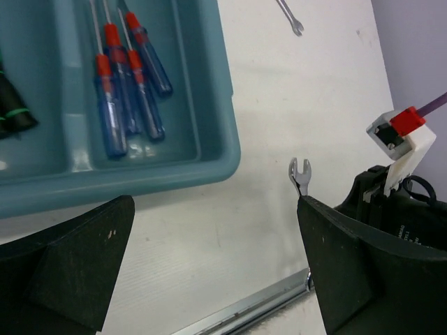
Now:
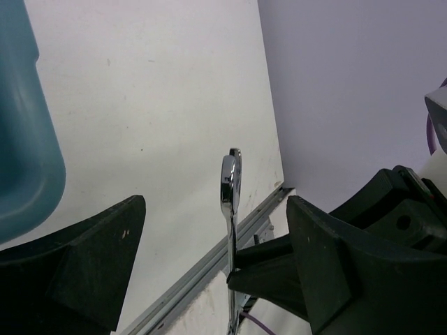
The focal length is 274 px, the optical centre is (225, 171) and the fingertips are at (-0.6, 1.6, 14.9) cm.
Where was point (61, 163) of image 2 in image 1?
[239, 149]
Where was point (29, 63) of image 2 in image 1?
[232, 96]
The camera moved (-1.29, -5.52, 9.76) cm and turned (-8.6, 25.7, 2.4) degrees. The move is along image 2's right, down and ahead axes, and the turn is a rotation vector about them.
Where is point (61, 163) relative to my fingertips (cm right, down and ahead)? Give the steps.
In image 1: (239, 149)
Lens distortion: small
With the camera's turn undone = (239, 149) rotated by (8.6, -25.7, -2.4) degrees = (106, 104)
Disparity in y = 104 - 163 = -59 px
Pixels from centre = 104 - 171 = -67 px
Depth = (focal length × move down - pixels from centre × move ahead) / disparity = (274 × (-5.52) - (-67) × 9.76) / (-59) = (-1512.48 - (-653.92)) / (-59) = -858.56 / (-59) = 14.6 cm
Right of the camera = (x - centre x) × depth / focal length = (61 - 225) × 14.6 / 274 = -8.7 cm
Down from the camera = (y - centre y) × depth / focal length = (163 - 171) × 14.6 / 274 = -0.4 cm
Offset = (right, down, depth) - fingertips = (-8.7, -0.4, 14.6) - (-0.6, 1.6, 14.9) = (-8.1, -2.0, -0.3) cm
Between the fingers? no
